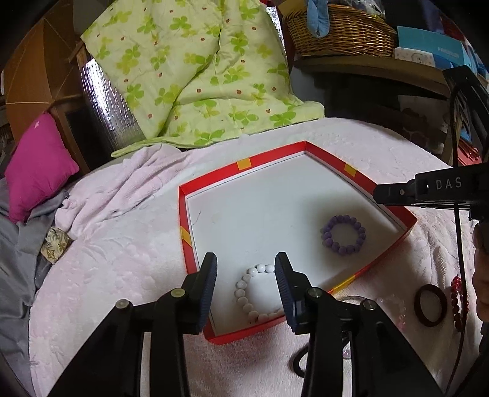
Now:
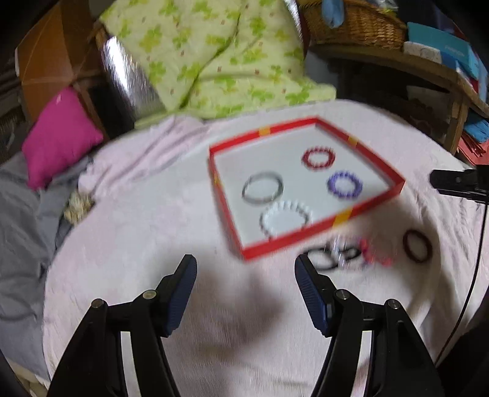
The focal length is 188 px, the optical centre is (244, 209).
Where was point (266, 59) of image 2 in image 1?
[249, 77]
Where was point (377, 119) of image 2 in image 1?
[372, 136]
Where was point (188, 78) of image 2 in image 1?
[166, 101]
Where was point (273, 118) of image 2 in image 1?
[256, 145]
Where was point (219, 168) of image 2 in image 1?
[189, 214]
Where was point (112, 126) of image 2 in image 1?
[91, 153]
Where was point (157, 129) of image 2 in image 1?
[130, 162]
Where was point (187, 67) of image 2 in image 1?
[165, 89]
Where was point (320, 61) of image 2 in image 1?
[306, 76]
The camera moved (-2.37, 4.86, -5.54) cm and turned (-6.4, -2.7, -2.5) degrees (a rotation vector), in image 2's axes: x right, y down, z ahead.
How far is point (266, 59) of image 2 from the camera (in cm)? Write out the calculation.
Same point in image 1: (249, 77)
Lens distortion: too large to triangulate
Estimated depth ≈ 64.5 cm
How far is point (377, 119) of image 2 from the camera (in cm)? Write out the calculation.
Same point in image 1: (372, 136)
Lens distortion: too large to triangulate
Estimated depth ≈ 42.7 cm
